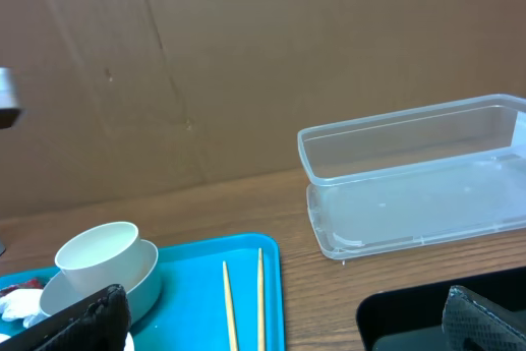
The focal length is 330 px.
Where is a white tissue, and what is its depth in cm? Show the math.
Location: (17, 305)
Edge pixels: (19, 289), (19, 318)
Apparent size = 318 − 289 = 29 px
Physical size ≈ 3.2 cm
Distance = focal length × physical size / apparent size = 330 × 3.2 / 29 = 36.4 cm
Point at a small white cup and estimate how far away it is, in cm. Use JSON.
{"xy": [103, 270], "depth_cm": 30.6}
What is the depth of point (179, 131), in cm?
59.7
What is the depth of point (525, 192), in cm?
36.9
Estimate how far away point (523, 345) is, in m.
0.064
